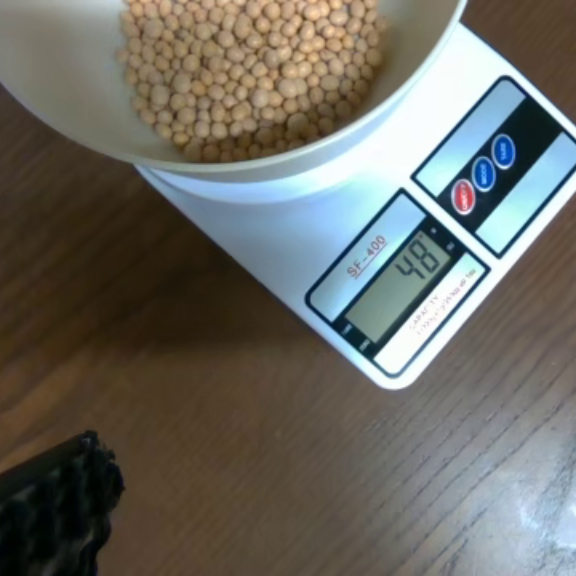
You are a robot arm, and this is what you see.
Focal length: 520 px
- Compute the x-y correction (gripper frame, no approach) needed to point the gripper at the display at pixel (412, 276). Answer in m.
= 0.022 to the right, then 0.027 down
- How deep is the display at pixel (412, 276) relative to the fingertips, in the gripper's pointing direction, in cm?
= 14.5
